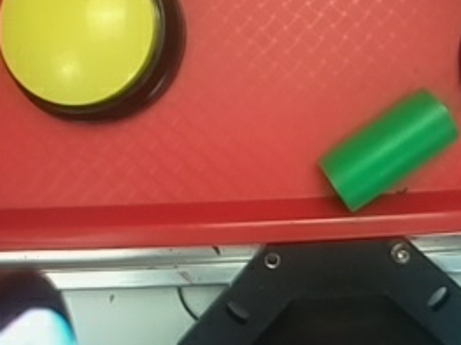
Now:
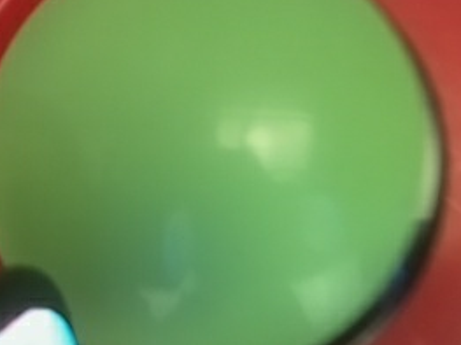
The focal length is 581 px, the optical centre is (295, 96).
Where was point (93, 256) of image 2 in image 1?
out of view
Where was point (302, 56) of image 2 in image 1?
out of view
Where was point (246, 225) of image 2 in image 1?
out of view
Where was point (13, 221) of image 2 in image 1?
out of view
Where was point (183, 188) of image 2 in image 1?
out of view
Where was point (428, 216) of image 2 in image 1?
out of view
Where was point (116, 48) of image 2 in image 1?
out of view
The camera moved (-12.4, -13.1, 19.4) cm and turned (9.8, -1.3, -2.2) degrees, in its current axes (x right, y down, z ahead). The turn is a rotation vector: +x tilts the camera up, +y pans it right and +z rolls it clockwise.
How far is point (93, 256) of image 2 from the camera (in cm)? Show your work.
In image 1: out of view, so can't triangulate
Depth ≈ 8.3 cm
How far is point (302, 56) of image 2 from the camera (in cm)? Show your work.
In image 1: out of view, so can't triangulate
Depth ≈ 8.9 cm
